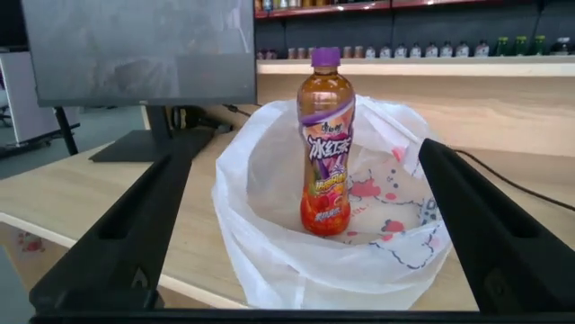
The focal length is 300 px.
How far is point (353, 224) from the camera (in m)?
0.39
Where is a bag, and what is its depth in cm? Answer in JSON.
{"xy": [364, 269], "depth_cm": 28.6}
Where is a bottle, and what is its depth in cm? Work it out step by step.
Position in the image: (326, 94)
Edges: (304, 141), (351, 141)
Span in pixels = 351 − 304 = 47 px
True span ≈ 5.3 cm
Depth = focal length × true span / span in pixels = 300 × 5.3 / 47 = 33.8 cm
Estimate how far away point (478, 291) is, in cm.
8.5
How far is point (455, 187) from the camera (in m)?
0.10
